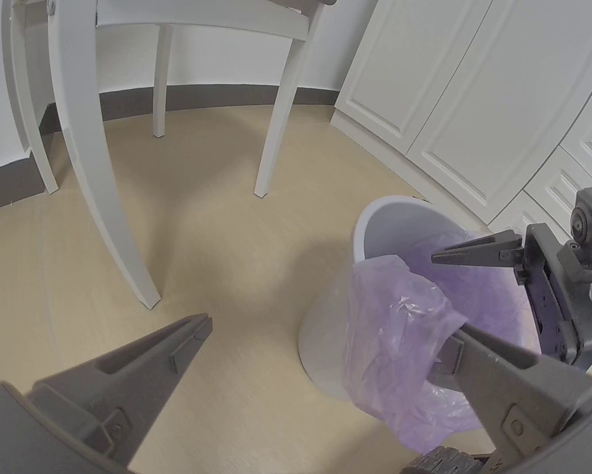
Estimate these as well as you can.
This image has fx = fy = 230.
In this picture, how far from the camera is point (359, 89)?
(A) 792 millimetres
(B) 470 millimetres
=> (A) 792 millimetres
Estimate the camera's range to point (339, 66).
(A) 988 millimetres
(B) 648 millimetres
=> (A) 988 millimetres
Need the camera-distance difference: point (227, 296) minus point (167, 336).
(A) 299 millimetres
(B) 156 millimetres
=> (A) 299 millimetres
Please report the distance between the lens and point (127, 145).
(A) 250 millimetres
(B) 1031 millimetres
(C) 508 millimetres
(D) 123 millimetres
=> (C) 508 millimetres
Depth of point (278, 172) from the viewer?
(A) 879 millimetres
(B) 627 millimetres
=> (B) 627 millimetres
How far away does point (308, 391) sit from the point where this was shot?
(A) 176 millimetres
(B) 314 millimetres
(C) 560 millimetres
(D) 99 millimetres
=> (B) 314 millimetres
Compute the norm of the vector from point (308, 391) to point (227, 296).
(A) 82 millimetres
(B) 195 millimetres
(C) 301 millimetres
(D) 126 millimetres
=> (B) 195 millimetres
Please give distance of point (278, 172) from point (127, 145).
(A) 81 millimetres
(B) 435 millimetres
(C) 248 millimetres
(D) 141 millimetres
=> (B) 435 millimetres
